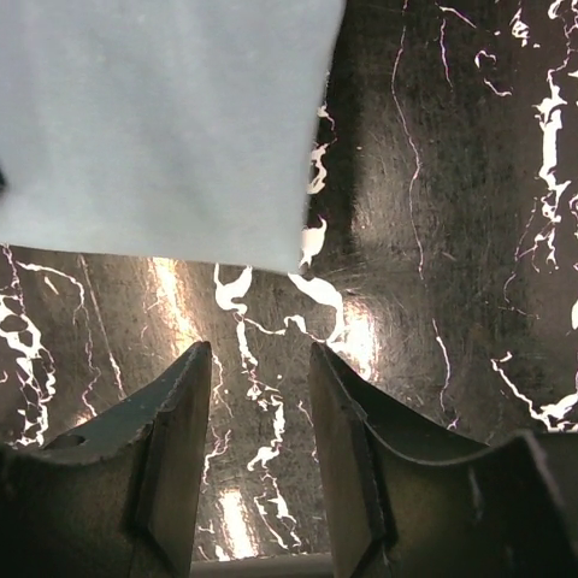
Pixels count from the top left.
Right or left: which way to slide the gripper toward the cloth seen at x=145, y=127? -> I'm going with left.
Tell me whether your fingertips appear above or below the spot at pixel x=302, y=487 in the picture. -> In the picture, the fingertips are above the spot at pixel x=302, y=487.
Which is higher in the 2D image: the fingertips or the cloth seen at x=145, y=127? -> The cloth seen at x=145, y=127 is higher in the 2D image.
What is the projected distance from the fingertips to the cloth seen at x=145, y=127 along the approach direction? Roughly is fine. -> About 0.11 meters, forward only.
